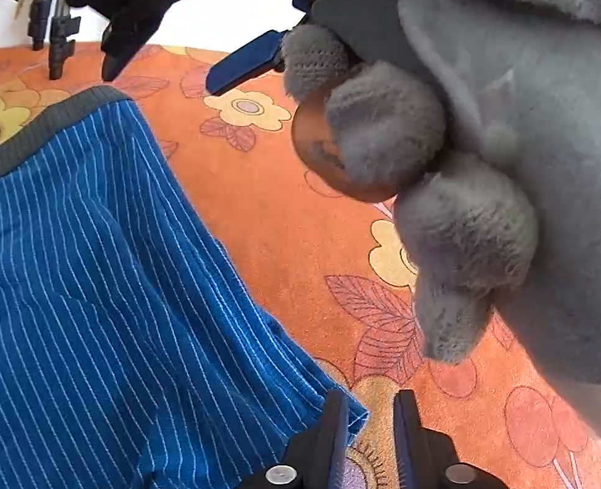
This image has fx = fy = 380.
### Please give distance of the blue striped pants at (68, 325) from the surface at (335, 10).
12.2cm.

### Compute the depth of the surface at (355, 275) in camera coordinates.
19.8cm.

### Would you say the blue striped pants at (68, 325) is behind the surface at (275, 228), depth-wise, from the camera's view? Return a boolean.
False

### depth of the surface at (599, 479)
14.6cm.

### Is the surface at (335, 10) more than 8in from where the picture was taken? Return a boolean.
False

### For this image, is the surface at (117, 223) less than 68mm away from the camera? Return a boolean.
False

